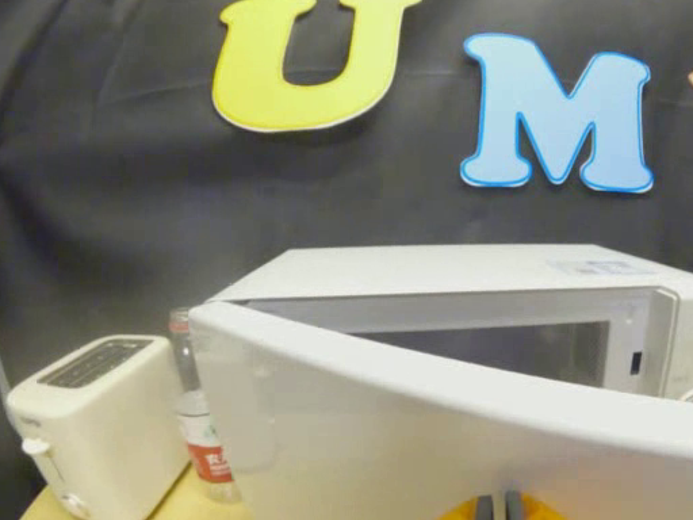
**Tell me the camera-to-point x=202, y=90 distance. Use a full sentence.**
Along the camera's viewing axis, point x=202, y=90 is 65.4cm out.

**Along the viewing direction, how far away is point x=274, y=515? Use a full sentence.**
The estimated depth of point x=274, y=515 from the camera is 27.4cm.

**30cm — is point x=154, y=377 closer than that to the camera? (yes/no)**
No.

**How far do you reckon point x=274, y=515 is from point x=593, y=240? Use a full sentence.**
The 3D distance between point x=274, y=515 and point x=593, y=240 comes to 66.6cm.

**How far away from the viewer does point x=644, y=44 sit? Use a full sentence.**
Along the camera's viewing axis, point x=644, y=44 is 62.4cm out.

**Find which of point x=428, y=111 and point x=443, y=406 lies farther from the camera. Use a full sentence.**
Comparing how far point x=428, y=111 and point x=443, y=406 are from the camera, the farther is point x=428, y=111.

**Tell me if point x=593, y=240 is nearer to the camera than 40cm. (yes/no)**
No.

